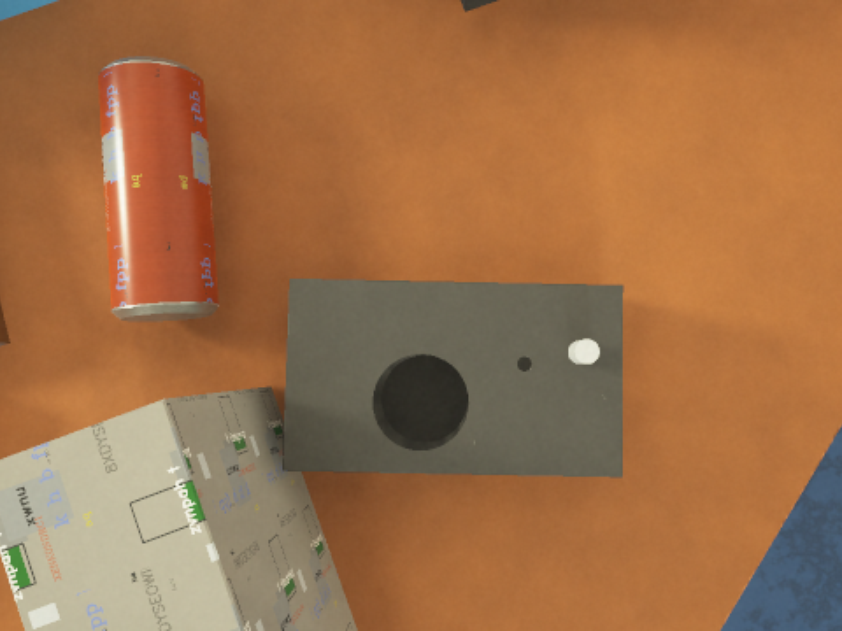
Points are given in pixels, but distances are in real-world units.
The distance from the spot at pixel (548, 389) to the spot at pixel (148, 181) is 22.7 cm.
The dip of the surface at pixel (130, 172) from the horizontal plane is 7 degrees.
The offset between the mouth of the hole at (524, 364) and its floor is 0.4 cm.
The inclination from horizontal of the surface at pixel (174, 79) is 46 degrees.
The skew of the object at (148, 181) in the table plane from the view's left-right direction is 85 degrees.
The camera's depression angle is 85 degrees.
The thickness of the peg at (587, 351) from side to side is 1.2 cm.
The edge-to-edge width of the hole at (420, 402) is 4.8 cm.
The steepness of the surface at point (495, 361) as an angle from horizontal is 0 degrees.
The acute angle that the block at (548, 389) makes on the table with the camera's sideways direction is 1 degree.
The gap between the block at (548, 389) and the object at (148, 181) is 4.5 cm.
